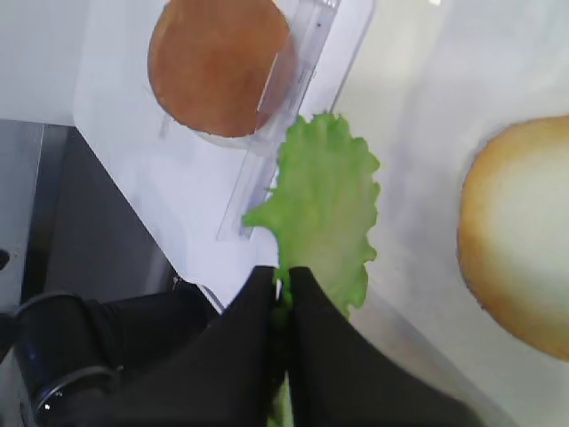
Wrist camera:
<question>How much more remote from the camera is pixel [4, 206] than pixel [195, 164] (cm)? Roughly is fine.</question>
<answer>28</answer>
<question>Pixel [167, 20] is how far from pixel [4, 206] (cm)? Roughly is fine.</question>
<answer>58</answer>
<question>Where along the depth axis is pixel [71, 406], counting from the camera (cm)? Roughly is fine.</question>
<answer>30</answer>
<question>distance from pixel [487, 343] to pixel [419, 45] (cm)? Roughly is fine.</question>
<answer>15</answer>
<question>Depth to pixel [167, 20], please. (Unit: cm) Roughly is fine.</question>
<answer>24</answer>
